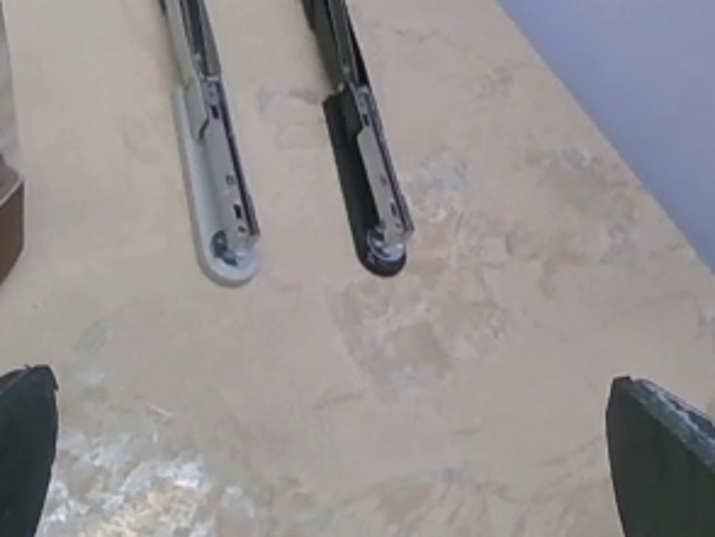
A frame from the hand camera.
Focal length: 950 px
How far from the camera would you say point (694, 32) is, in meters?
About 0.817 m.
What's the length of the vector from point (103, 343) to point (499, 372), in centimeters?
About 27.2 cm.
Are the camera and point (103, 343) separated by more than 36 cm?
Yep.
